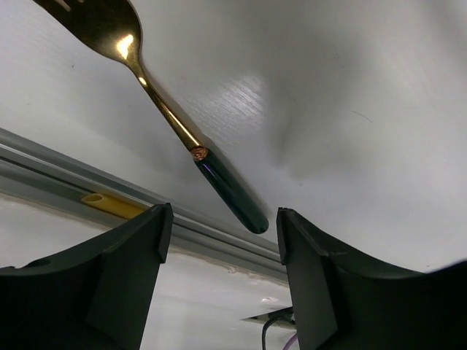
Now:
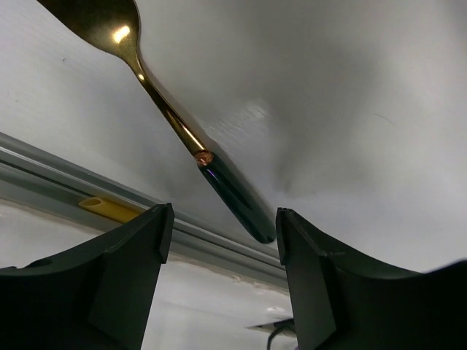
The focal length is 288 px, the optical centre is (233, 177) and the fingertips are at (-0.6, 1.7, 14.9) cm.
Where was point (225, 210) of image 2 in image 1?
[220, 203]
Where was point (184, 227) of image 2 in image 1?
[182, 221]
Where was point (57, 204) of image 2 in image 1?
[61, 200]
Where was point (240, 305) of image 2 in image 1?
[235, 297]
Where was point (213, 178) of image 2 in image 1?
[208, 172]
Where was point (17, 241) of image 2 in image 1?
[23, 236]
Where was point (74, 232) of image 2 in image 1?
[78, 226]
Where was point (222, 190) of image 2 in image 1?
[218, 184]
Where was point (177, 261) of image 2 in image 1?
[175, 253]
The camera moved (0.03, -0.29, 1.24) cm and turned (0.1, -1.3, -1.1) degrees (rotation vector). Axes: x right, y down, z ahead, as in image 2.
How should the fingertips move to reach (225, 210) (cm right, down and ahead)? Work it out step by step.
Match in image 1: (220, 203)
Lens distortion: small
Corrected for the turn = (220, 203) rotated by (-0.1, 1.3, 1.1) degrees = (226, 203)
Shift in y = 203 − 210 = -7 px, too small to triangulate
Depth by eye ≈ 17.0 cm
Right of the camera = (x − centre x) × depth ÷ focal length = (225 − 233) × 17.0 ÷ 288 = -0.5 cm
Down from the camera = (y − centre y) × depth ÷ focal length = (210 − 177) × 17.0 ÷ 288 = 1.9 cm
From the fingertips = (right, down, depth) − fingertips = (-0.5, 1.9, 17.0) − (-0.6, 1.7, 14.9) = (0.1, 0.2, 2.1) cm
Between the fingers? maybe
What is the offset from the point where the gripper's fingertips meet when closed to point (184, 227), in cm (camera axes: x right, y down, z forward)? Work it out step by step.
Match in image 1: (182, 221)
Lens distortion: small
Corrected for the turn = (182, 221) rotated by (-0.1, 1.3, 1.1) degrees = (188, 220)
Shift in y = 220 − 227 = -7 px, too small to triangulate
Depth by eye ≈ 18.5 cm
Right of the camera = (x − centre x) × depth ÷ focal length = (184 − 233) × 18.5 ÷ 288 = -3.1 cm
Down from the camera = (y − centre y) × depth ÷ focal length = (227 − 177) × 18.5 ÷ 288 = 3.2 cm
From the fingertips = (right, down, depth) − fingertips = (-3.1, 3.2, 18.5) − (-0.6, 1.7, 14.9) = (-2.5, 1.5, 3.6) cm
Between the fingers? no
